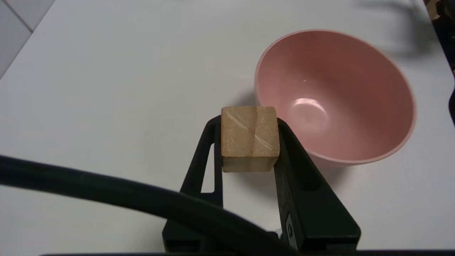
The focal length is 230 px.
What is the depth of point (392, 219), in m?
0.23
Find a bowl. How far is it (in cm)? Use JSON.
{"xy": [333, 96], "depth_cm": 27.6}
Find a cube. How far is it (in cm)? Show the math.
Location: (250, 137)
Opposite edges: (250, 106), (250, 171)
Span in pixels = 171 - 106 = 65 px
True span ~ 3.8 cm
Depth = focal length * true span / span in pixels = 230 * 3.8 / 65 = 13.4 cm
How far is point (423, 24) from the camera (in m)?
0.36
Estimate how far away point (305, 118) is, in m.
0.28
